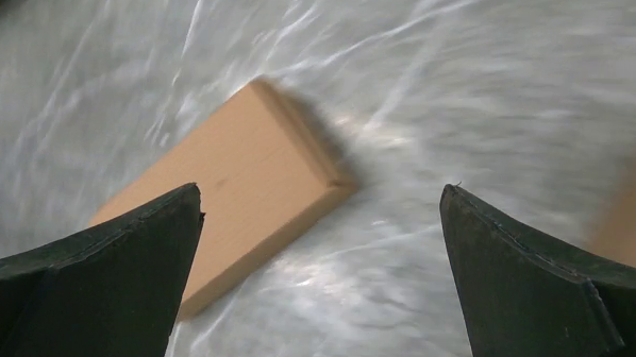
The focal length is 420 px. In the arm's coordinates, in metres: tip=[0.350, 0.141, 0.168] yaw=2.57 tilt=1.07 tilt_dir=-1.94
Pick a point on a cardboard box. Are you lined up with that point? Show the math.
Cardboard box: pixel (268, 180)
Going straight down, the gripper lands at: (403, 202)
Gap right in the image ≈ -0.077 m
Gap up in the image ≈ 0.014 m
Image right, in the arm's axes = (cos(yaw), sin(yaw)) = (cos(2.57), sin(2.57)) = (-0.841, 0.541)
Image up, in the arm's axes = (-sin(yaw), cos(yaw)) = (-0.541, -0.841)
Move = gap right × image right + gap up × image up = -0.077 × (-0.841, 0.541) + 0.014 × (-0.541, -0.841) = (0.057, -0.053) m
New position = tip + move = (0.350, 0.141) + (0.057, -0.053) = (0.407, 0.088) m
Distance to move = √(0.057² + (-0.053)²) = 0.078 m
Lined up (within 0.02 m)? 0.078 ≥ 0.02, so no
